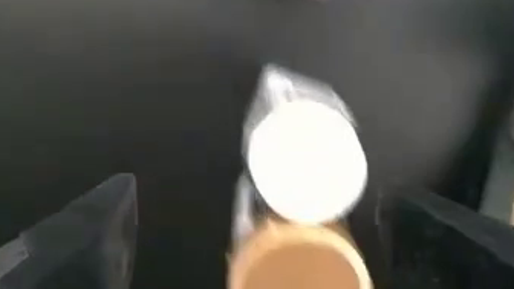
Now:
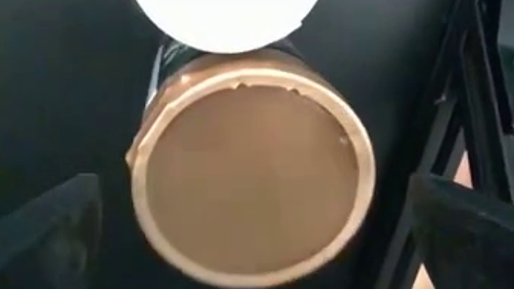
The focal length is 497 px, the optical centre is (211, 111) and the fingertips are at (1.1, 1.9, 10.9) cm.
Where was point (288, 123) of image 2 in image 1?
[329, 268]
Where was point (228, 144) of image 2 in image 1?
[294, 274]
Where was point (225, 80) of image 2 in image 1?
[297, 240]
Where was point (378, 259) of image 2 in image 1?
out of view
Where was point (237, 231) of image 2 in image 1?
out of view
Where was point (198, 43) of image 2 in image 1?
[285, 216]
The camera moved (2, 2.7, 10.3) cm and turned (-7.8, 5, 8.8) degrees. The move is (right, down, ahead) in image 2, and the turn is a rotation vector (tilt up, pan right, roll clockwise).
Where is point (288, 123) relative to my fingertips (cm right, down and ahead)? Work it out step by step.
Match in image 1: (329, 268)
Lens distortion: small
With the camera's turn undone = (329, 268) rotated by (7.8, -5, -8.8) degrees = (298, 179)
Shift in y = 179 - 123 = 56 px
Pixels from centre = 179 - 111 = 68 px
Depth = (focal length · move down - pixels from centre · move ahead) / shift = (497 · 2.7 - 68 · 10.3) / 56 = (1341.9 - 700.4) / 56 = 641.5 / 56 = 11.5 cm
Right of the camera = (x - centre x) · depth / focal length = (288 - 211) · 11.5 / 497 = 1.8 cm
Down from the camera = (y - centre y) · depth / focal length = (123 - 111) · 11.5 / 497 = 0.3 cm
From the fingertips = (right, down, depth) - fingertips = (1.8, 0.3, 11.5) - (1.1, 1.9, 10.9) = (0.7, -1.6, 0.6) cm
Between the fingers? maybe
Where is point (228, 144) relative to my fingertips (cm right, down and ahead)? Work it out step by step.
Match in image 1: (294, 274)
Lens distortion: small
With the camera's turn undone = (294, 274) rotated by (7.8, -5, -8.8) degrees = (266, 190)
Shift in y = 190 - 144 = 46 px
Pixels from centre = 190 - 111 = 79 px
Depth = (focal length · move down - pixels from centre · move ahead) / shift = (497 · 2.7 - 79 · 10.3) / 46 = (1341.9 - 813.7) / 46 = 528.2 / 46 = 11.5 cm
Right of the camera = (x - centre x) · depth / focal length = (228 - 211) · 11.5 / 497 = 0.4 cm
Down from the camera = (y - centre y) · depth / focal length = (144 - 111) · 11.5 / 497 = 0.8 cm
From the fingertips = (right, down, depth) - fingertips = (0.4, 0.8, 11.5) - (1.1, 1.9, 10.9) = (-0.7, -1.1, 0.6) cm
Between the fingers? maybe
